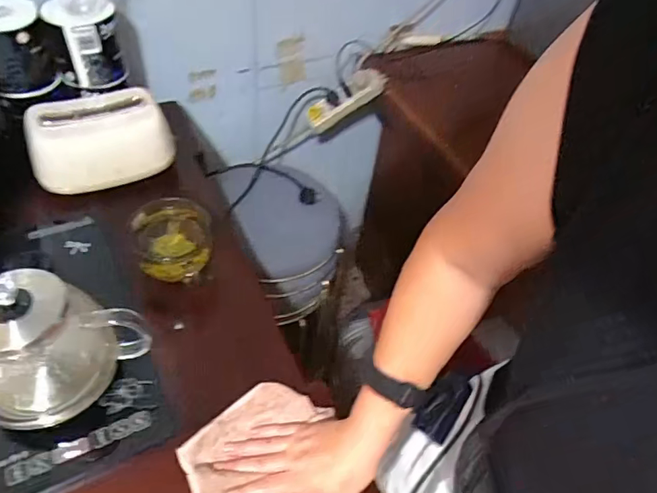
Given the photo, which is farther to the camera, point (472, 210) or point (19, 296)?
point (19, 296)

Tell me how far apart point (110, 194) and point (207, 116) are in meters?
0.316

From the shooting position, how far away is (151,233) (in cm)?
64.9

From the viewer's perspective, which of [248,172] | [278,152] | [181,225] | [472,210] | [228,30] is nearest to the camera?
[472,210]

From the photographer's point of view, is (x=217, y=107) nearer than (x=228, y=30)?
No

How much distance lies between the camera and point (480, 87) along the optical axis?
1119 millimetres

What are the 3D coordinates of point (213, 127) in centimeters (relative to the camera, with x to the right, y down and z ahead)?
(-23.3, -24.1, 101.5)

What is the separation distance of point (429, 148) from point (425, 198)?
13.7 centimetres

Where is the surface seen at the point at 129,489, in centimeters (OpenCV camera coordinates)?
(-19.6, 24.0, 49.4)

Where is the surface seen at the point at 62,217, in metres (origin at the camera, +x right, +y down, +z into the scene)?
(-0.388, -0.043, 0.726)

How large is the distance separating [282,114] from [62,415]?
28.54 inches

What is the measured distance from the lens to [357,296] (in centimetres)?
145.8

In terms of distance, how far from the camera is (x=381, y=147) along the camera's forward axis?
44.11 inches

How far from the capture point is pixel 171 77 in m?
0.970

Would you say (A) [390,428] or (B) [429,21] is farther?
(B) [429,21]

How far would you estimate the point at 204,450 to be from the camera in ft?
1.722

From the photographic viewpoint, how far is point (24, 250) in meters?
0.637

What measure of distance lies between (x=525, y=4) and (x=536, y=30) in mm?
85

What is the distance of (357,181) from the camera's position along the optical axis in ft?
4.263

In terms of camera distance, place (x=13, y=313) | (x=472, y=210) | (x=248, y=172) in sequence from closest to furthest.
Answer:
(x=472, y=210)
(x=13, y=313)
(x=248, y=172)

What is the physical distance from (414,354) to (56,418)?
35.1cm

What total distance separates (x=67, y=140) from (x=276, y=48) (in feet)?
1.276

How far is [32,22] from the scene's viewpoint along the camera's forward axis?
646mm
